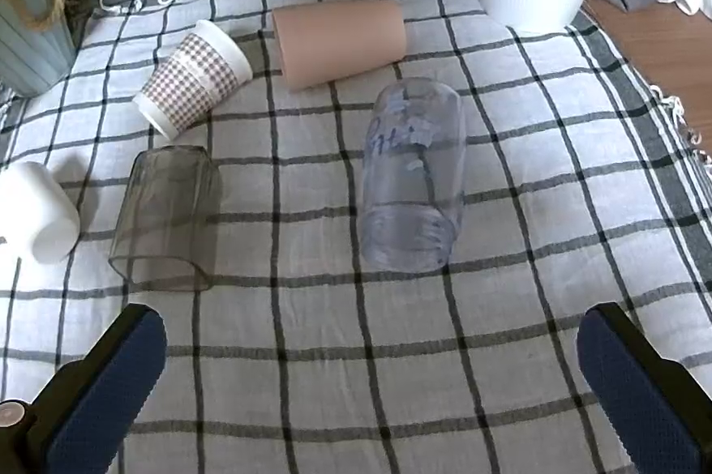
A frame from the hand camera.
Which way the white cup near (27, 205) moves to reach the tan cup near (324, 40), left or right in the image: right.
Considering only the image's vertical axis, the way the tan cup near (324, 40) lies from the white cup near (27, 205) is up.
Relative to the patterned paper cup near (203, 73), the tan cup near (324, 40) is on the right in the image.
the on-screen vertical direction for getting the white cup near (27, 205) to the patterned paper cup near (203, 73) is up
